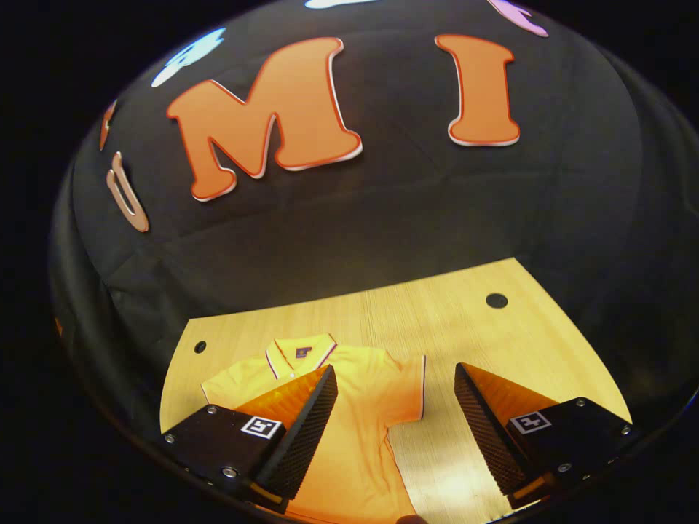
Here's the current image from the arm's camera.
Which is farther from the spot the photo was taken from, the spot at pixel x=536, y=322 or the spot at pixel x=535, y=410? the spot at pixel x=536, y=322
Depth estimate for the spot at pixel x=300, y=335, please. 20.5 inches
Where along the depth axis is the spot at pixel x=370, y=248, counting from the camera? 20.2 inches
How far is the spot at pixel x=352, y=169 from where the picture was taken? 15.2 inches
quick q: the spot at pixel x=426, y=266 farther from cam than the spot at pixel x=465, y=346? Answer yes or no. yes
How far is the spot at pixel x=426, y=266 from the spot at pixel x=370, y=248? 5.9 inches
